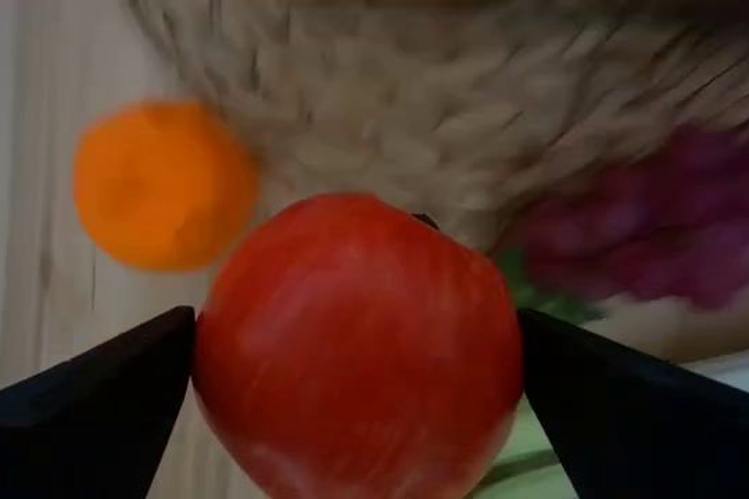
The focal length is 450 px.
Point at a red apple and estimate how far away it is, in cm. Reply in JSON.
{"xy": [358, 345], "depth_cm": 7.7}
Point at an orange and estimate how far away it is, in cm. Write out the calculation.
Position in the image: (162, 186)
Opposite edges: (166, 101), (166, 270)
Span in pixels = 270 - 101 = 169 px
True span ~ 6.5 cm
Distance from the camera = focal length * true span / span in pixels = 450 * 6.5 / 169 = 17.3 cm
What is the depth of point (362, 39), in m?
0.198
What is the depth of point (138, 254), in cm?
16.8
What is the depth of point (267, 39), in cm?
20.2
